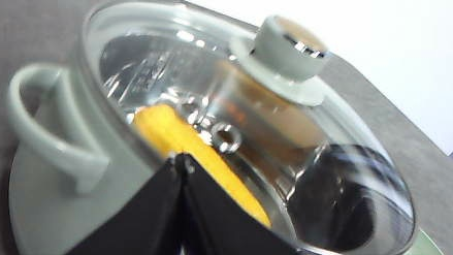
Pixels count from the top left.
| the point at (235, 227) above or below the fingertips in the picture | below |
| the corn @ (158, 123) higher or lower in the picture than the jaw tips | higher |
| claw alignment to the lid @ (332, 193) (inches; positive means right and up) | [4.6, -5.5] |
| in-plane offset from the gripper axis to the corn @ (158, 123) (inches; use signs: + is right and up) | [-0.6, -3.1] |
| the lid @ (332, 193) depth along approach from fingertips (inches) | 7.5 |
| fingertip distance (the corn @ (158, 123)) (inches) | 8.0 |
